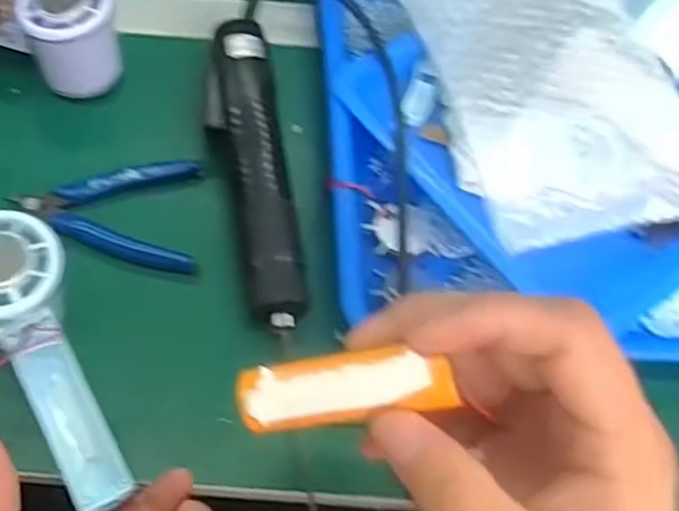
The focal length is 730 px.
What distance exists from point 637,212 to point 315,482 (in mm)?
240

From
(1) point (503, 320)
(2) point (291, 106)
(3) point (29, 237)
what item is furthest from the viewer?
(2) point (291, 106)

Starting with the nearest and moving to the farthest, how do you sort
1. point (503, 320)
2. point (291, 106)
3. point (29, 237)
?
point (503, 320) < point (29, 237) < point (291, 106)

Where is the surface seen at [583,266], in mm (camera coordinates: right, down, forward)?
(131, 5, 438)

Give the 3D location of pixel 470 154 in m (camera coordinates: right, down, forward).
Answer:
(0.073, -0.059, 0.444)

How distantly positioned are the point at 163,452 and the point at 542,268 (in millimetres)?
242

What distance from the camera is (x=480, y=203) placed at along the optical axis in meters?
0.438

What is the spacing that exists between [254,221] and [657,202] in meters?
0.222

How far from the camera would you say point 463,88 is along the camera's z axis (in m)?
0.452

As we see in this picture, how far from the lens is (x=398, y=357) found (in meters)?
0.241

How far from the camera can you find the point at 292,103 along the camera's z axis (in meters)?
0.487

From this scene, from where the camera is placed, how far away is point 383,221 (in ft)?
1.451

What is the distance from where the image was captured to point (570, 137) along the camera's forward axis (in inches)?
17.85

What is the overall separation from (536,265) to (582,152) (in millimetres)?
77

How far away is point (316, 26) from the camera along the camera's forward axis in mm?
498

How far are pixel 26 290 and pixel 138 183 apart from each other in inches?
4.62

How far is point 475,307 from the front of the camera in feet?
0.786

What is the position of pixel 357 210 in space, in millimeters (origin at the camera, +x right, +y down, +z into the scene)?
(8, -27, 434)

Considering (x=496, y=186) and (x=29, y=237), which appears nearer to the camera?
(x=29, y=237)

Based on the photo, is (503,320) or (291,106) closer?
(503,320)

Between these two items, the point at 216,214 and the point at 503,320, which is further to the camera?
the point at 216,214

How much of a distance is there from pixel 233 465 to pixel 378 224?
168 mm

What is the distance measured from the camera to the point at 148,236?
0.438 metres
